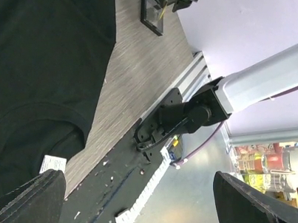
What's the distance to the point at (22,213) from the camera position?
3.6 inches

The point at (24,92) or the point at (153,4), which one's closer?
the point at (24,92)

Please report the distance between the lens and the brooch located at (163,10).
26.7 inches

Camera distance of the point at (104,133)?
18.5 inches

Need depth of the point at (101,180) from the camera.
17.5 inches

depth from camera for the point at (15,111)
13.6 inches

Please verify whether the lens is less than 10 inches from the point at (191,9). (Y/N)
N

